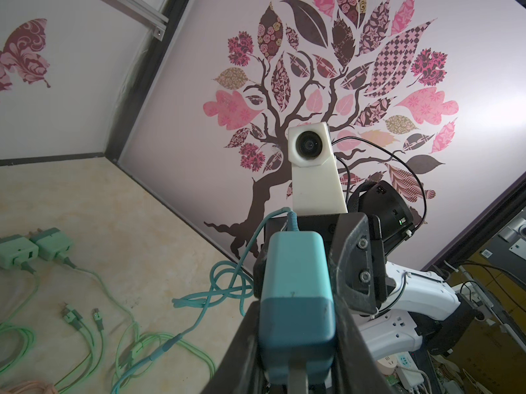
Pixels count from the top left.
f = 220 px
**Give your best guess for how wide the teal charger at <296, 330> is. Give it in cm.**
I'd estimate 2.6 cm.

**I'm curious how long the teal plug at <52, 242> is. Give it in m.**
It's about 0.061 m long.

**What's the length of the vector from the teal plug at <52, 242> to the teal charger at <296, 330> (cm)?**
About 55.1 cm apart.

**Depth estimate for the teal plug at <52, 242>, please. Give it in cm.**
Roughly 40.0 cm from the viewpoint.

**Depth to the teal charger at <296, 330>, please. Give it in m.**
Somewhere near 0.071 m.

